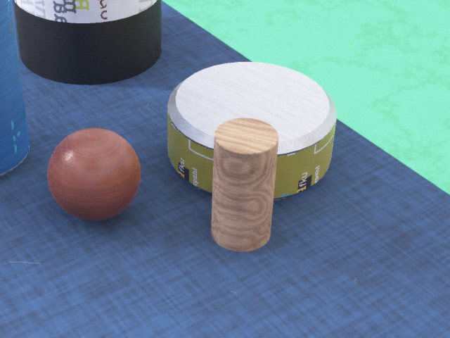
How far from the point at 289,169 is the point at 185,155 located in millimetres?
51

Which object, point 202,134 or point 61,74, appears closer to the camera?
point 202,134

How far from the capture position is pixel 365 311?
0.36 m

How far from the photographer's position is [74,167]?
1.227 ft

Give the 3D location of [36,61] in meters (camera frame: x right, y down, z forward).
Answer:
(-0.111, -0.063, 0.501)

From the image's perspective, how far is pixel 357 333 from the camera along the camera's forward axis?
349mm

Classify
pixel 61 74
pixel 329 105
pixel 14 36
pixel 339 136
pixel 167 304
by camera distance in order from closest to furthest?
pixel 167 304
pixel 14 36
pixel 329 105
pixel 339 136
pixel 61 74

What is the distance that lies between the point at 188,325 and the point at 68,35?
20.5cm

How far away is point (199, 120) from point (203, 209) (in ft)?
0.14

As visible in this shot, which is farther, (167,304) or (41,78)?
(41,78)

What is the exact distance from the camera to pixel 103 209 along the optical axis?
381 mm

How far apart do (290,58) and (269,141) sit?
5.711 ft

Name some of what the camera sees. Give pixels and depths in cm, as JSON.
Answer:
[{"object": "cylinder", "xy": [243, 183], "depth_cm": 36.3}, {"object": "ball", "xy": [93, 174], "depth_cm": 37.3}]

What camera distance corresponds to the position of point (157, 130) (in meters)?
0.46

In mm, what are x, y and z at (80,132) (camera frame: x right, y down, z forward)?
(-66, -17, 387)

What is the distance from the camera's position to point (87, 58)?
1.606 feet

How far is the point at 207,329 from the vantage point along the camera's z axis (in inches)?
13.70

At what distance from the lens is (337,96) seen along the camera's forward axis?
194.5 cm
